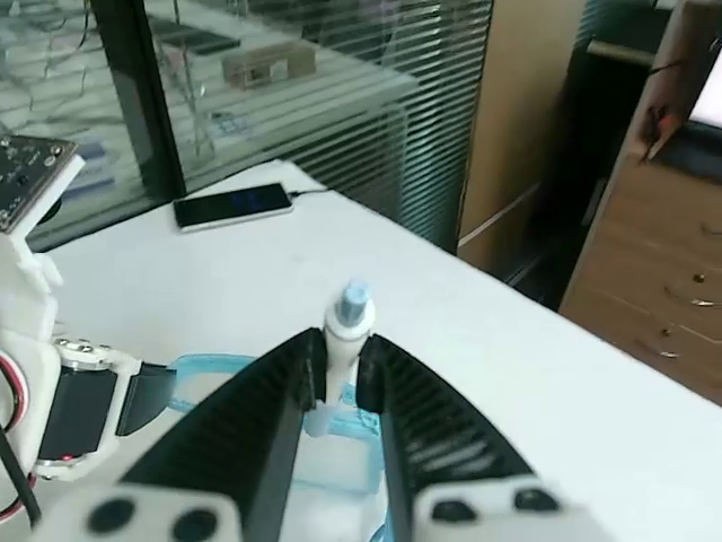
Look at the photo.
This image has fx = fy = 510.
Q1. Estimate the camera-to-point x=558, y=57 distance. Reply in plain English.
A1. From where the picture was taken, point x=558, y=57 is about 53.7 inches away.

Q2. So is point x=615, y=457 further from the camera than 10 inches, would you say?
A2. Yes

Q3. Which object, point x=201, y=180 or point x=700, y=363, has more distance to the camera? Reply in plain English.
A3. Between point x=201, y=180 and point x=700, y=363, the one lying at greater depth is point x=700, y=363.

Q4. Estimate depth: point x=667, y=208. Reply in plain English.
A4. From the lens, point x=667, y=208 is about 45.4 inches away.

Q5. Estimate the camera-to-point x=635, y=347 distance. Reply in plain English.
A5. Point x=635, y=347 appears at a camera distance of 54.2 inches.

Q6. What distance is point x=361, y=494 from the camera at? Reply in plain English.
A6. Along the camera's viewing axis, point x=361, y=494 is 16.9 inches out.

